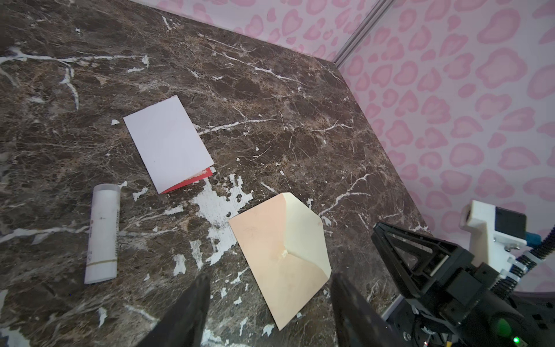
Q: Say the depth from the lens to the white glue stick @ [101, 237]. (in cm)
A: Approx. 20.4 cm.
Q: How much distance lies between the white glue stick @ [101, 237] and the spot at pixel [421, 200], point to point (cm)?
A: Approx. 82.9 cm.
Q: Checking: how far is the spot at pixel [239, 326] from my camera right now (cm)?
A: Approx. 25.0 cm.
